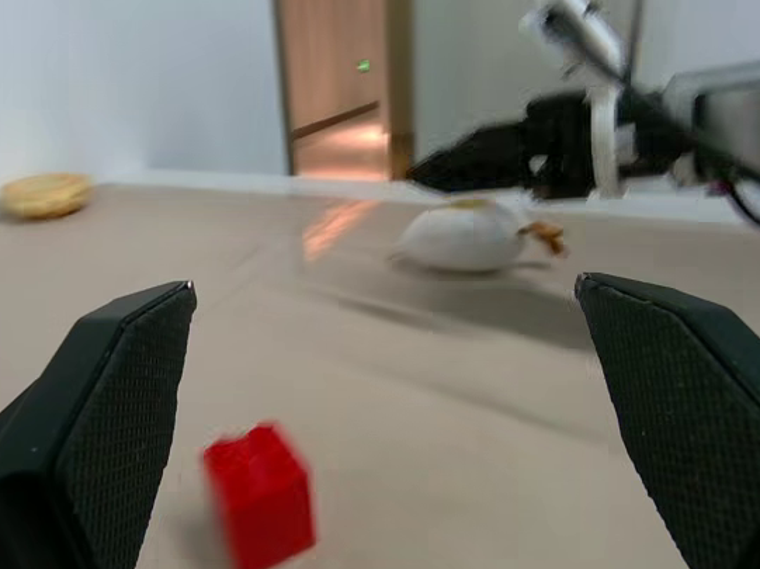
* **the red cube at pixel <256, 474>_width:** 30 millimetres
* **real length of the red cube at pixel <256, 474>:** 46 millimetres
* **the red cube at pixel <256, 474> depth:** 183 millimetres
